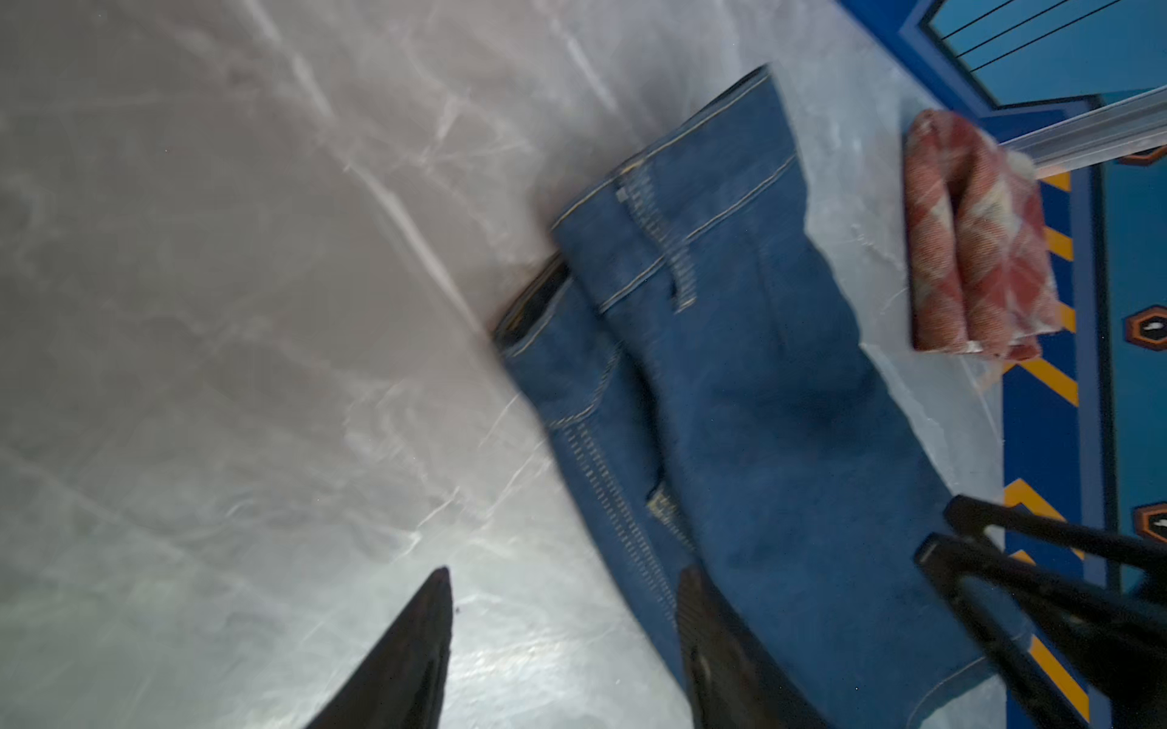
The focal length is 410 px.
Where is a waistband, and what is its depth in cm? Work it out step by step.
Position in the image: (727, 153)
Edge pixels: (651, 144), (710, 229)
Size in pixels = sqrt((710 - 651)^2 + (229 - 144)^2) = 103 px
Physical size ≈ 4.3 cm
Distance = focal length * physical size / size in pixels = 410 * 4.3 / 103 = 17.1 cm
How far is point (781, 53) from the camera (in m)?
0.285
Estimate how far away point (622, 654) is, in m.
0.201
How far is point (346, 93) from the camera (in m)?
0.148
